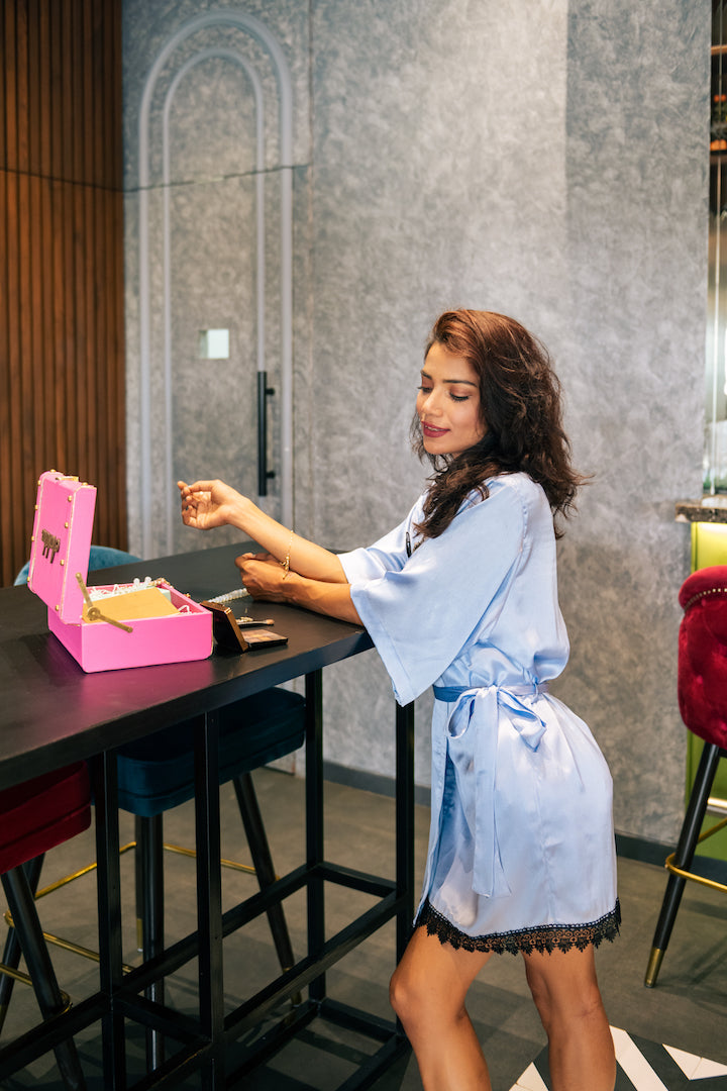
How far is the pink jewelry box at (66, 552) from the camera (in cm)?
161.0
